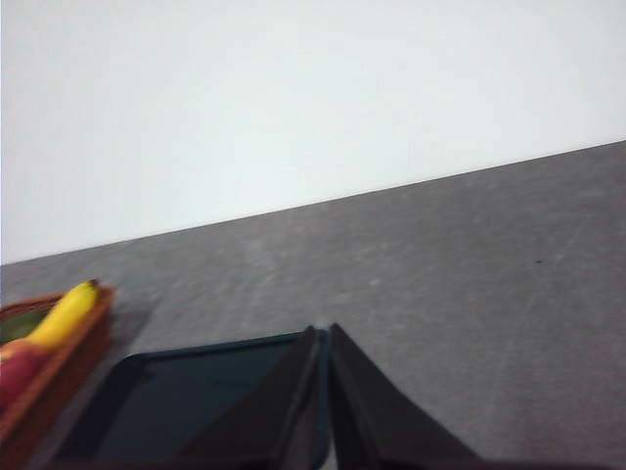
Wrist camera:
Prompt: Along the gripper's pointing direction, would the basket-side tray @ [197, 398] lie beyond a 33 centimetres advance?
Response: No.

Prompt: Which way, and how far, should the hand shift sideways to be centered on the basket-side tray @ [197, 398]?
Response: Left by 12.4 centimetres.

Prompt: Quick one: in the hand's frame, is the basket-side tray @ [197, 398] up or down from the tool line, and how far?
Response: Down by 24.0 centimetres.

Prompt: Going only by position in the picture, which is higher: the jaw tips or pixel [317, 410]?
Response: The jaw tips.

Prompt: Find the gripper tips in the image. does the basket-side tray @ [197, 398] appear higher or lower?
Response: Lower.

